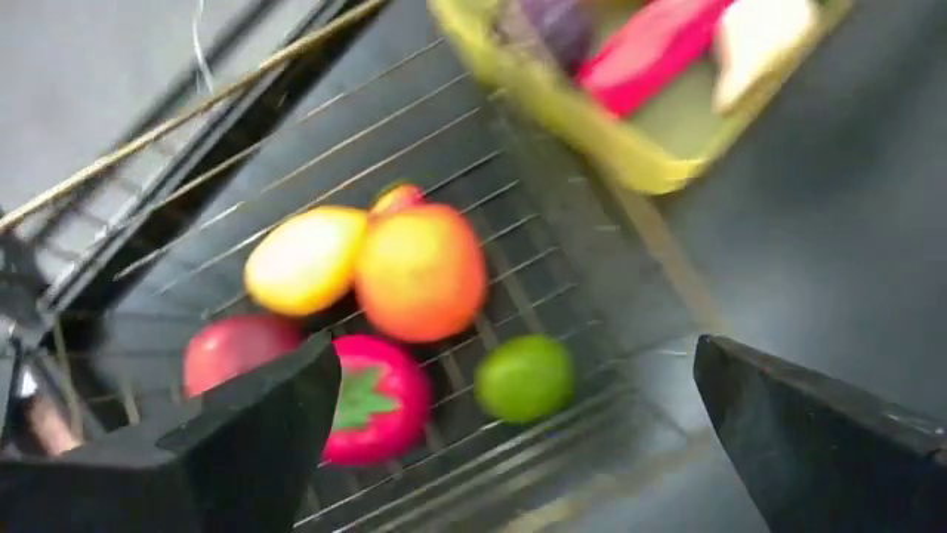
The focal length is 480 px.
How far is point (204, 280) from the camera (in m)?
0.341
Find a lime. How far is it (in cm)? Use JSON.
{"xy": [527, 381], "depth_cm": 24.6}
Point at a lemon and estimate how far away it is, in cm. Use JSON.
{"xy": [304, 259], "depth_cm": 26.7}
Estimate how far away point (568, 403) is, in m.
0.278
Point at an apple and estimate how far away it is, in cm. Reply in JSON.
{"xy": [237, 353], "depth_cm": 25.0}
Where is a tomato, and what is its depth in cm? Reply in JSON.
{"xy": [376, 415], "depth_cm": 23.8}
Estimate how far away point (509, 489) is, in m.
0.275
